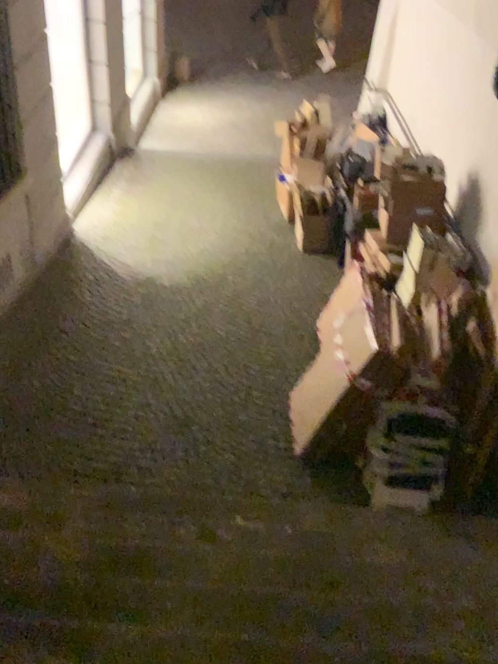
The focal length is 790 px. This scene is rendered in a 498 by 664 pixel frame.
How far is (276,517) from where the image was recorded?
156 inches

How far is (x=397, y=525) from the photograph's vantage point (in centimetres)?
402

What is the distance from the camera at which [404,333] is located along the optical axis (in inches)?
172

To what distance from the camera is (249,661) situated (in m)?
2.57

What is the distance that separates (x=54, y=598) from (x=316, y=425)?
192 centimetres

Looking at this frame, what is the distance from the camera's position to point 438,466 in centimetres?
416

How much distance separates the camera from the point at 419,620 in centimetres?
294

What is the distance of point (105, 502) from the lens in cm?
393

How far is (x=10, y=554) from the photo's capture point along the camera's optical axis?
322 centimetres

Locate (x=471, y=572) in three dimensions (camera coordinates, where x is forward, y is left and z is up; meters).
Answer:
(3.44, -0.97, -1.05)

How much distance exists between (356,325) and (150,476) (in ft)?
4.86

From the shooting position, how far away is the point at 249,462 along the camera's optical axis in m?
4.57

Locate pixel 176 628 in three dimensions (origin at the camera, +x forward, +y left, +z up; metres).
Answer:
(2.76, 0.25, -1.03)

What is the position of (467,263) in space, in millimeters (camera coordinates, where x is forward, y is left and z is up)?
(4841, -1353, 426)
